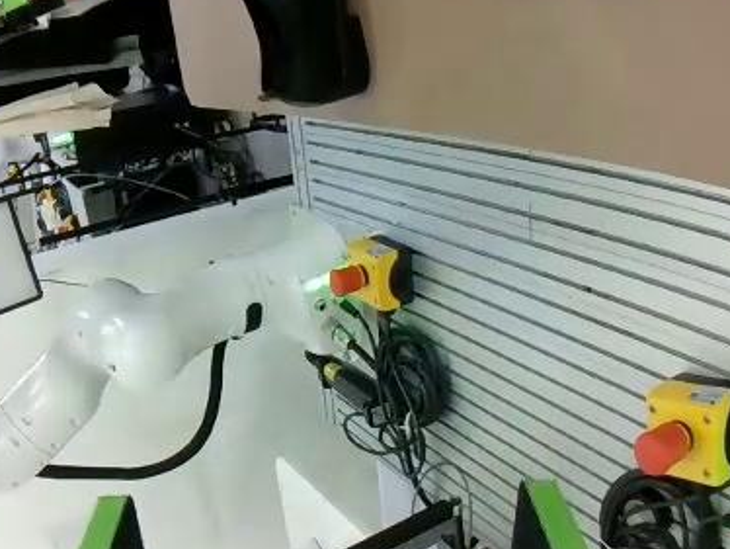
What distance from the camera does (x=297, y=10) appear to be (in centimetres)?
59.1

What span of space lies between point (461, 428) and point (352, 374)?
24.0cm

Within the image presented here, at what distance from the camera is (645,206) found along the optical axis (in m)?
0.60

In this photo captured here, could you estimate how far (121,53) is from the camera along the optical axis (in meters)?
1.90

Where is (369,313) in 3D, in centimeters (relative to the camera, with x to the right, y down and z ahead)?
(0.7, 5.5, 99.7)

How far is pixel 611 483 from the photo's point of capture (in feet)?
2.37

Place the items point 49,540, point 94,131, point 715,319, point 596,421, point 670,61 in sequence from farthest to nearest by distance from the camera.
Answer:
point 94,131 > point 49,540 > point 596,421 > point 715,319 > point 670,61

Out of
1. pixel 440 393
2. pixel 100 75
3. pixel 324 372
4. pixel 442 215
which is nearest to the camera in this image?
pixel 442 215

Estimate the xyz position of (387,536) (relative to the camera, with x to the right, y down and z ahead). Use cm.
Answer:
(2.7, 28.4, 73.6)

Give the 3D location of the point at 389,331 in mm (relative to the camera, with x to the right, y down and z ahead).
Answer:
(34, 79, 985)

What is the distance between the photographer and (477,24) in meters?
0.52

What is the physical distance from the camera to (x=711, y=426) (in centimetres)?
52.7

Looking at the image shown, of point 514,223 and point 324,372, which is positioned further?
point 324,372

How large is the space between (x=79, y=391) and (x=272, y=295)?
298 mm

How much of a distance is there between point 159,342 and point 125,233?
48.3 cm

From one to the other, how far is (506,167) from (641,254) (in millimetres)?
185

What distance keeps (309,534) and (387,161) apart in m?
0.76

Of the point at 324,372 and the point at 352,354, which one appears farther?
the point at 324,372

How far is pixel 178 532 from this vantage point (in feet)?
5.42

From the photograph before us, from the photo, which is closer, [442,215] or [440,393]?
[442,215]

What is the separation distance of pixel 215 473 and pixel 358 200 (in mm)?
968

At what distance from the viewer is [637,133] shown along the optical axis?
0.43m

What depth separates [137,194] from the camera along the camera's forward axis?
11.716ft
